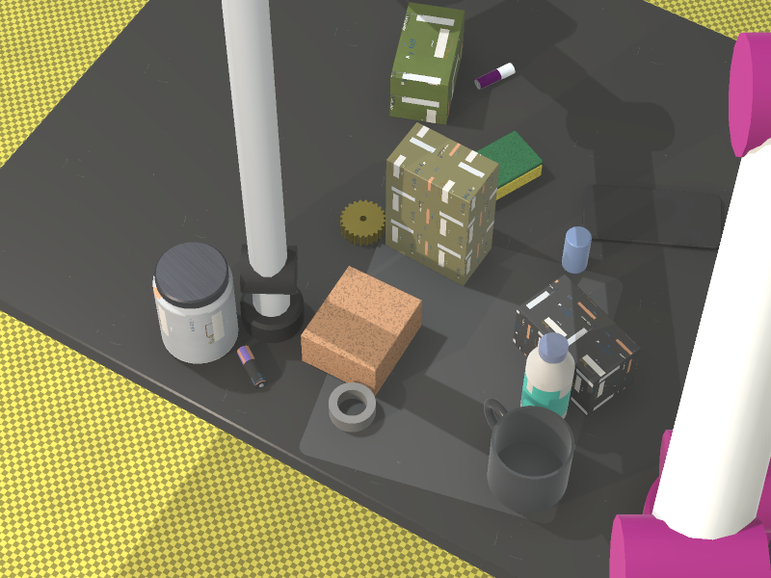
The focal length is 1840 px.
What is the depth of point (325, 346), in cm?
196.2
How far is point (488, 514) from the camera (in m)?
1.915
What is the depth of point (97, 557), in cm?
258.4
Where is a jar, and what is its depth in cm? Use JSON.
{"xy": [196, 302], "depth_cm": 191.0}
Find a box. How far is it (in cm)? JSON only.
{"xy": [361, 329], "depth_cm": 197.3}
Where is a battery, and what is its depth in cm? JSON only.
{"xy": [252, 367], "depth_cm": 199.4}
